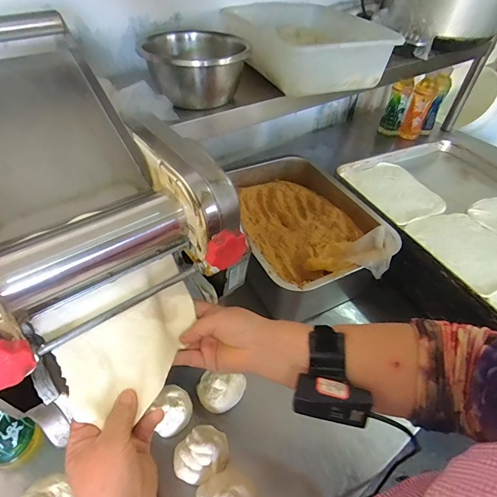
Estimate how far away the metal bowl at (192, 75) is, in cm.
61.3
